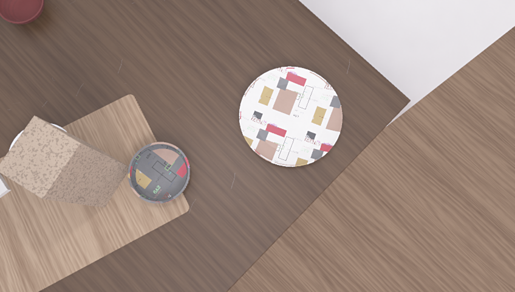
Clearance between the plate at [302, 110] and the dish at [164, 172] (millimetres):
113
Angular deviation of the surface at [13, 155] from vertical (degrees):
90
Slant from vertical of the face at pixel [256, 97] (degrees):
68
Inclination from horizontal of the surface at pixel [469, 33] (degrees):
90
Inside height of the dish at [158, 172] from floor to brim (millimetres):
19
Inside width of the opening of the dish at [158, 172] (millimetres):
106
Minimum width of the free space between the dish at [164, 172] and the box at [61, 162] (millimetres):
4
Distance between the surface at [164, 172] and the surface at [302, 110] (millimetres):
288
